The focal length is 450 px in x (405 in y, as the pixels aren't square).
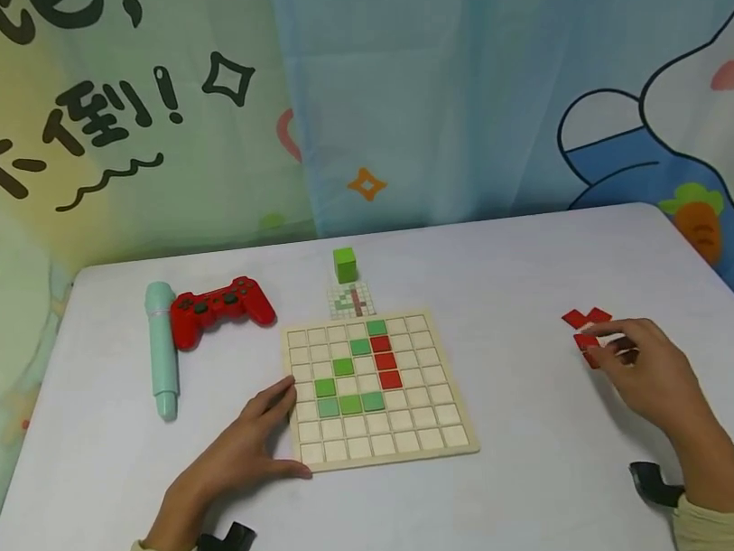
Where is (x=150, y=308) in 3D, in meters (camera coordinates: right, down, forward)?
(-0.324, 0.055, 0.631)

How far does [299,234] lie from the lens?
0.792m

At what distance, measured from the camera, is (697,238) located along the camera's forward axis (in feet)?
2.561

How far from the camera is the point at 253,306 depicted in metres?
0.644

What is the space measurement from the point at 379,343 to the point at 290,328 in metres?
0.131

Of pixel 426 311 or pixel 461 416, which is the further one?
pixel 426 311

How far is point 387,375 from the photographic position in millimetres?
609

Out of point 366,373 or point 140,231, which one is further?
point 140,231

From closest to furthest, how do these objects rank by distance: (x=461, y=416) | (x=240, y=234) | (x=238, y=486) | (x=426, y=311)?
(x=238, y=486) < (x=461, y=416) < (x=426, y=311) < (x=240, y=234)

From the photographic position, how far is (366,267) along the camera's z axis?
0.725 metres

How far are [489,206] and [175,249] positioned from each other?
568 mm

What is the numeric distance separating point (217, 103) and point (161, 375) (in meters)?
0.415

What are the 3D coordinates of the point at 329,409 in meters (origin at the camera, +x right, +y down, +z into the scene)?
(-0.049, 0.192, 0.576)

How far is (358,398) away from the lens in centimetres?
58.7

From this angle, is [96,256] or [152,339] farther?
[96,256]

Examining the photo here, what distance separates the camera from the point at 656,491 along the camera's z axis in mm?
508

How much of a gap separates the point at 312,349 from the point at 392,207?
1.013ft

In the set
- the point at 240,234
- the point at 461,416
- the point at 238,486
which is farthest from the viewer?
the point at 240,234

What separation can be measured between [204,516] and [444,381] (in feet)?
1.096

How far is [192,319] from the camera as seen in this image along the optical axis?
0.611m

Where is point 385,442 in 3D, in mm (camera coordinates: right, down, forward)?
(20, 225, 556)

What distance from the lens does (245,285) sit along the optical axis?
65.7 centimetres

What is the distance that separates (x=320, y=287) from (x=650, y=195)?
21.71 inches
